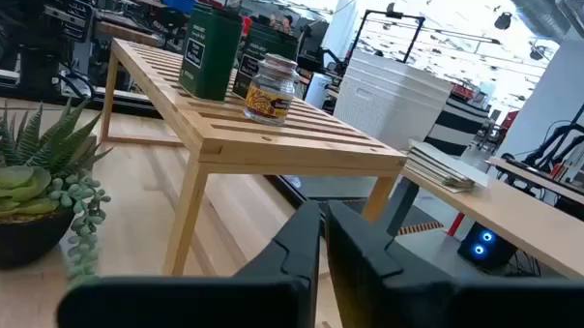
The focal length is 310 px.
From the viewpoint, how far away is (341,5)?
3.57m

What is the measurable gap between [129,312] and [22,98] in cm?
70.9

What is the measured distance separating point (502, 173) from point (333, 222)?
3.02 meters

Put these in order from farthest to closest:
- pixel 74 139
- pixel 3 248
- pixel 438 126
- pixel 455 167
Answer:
pixel 438 126
pixel 455 167
pixel 74 139
pixel 3 248

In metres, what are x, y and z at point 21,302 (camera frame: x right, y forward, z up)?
(-0.207, 0.236, -0.106)

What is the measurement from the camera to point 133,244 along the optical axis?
1.080 feet

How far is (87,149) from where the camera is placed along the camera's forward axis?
0.29 meters

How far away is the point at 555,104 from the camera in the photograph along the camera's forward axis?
12.522 ft

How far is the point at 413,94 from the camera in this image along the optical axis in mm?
1180

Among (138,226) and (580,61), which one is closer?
(138,226)

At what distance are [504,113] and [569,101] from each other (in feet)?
2.17

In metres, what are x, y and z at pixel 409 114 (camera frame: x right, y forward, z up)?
(0.464, 1.239, 0.195)

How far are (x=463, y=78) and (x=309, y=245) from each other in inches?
189.55

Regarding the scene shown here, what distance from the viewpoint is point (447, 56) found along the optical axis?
4071 millimetres

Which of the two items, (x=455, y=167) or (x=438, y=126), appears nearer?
(x=455, y=167)

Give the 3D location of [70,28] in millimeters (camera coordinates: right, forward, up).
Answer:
(-387, 537, 236)

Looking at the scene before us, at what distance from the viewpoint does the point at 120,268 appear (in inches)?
11.65

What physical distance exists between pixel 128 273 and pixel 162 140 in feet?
1.09

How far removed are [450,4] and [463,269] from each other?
3102mm

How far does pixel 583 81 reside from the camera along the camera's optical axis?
3657 millimetres

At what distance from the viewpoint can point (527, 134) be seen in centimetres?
395.6

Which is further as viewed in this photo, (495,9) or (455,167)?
(495,9)

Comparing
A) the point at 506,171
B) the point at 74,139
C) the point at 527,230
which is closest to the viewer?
the point at 74,139
